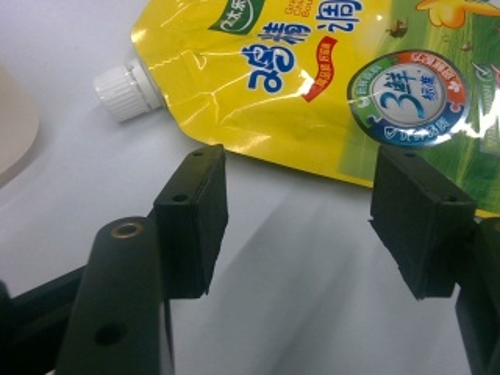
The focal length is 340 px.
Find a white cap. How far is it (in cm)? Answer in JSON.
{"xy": [124, 86], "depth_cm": 13.1}
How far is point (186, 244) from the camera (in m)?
0.07
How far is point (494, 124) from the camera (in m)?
0.12
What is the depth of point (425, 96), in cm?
12.1
